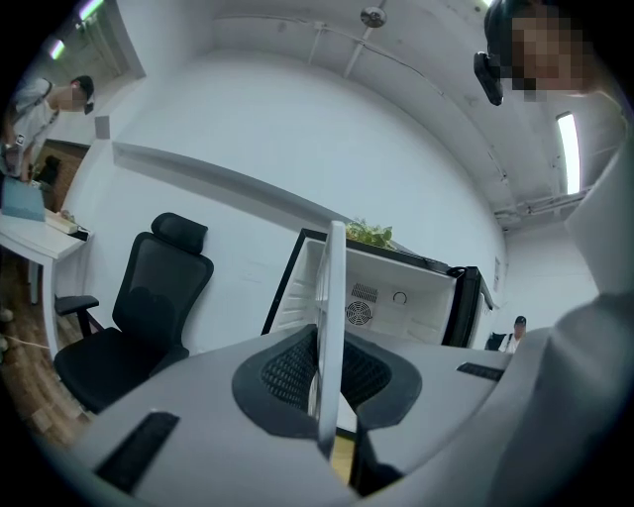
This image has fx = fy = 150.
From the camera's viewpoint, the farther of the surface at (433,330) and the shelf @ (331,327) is the surface at (433,330).
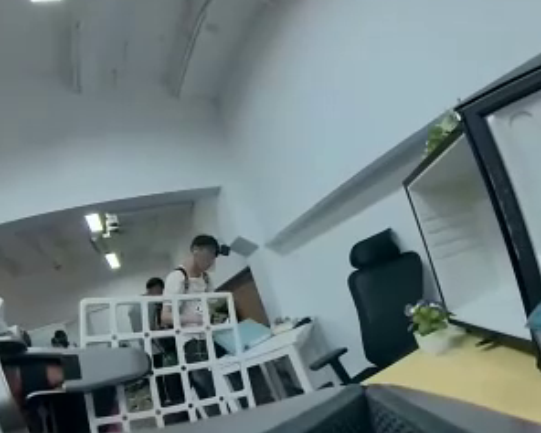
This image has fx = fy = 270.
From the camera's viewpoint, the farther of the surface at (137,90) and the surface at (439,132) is the surface at (137,90).
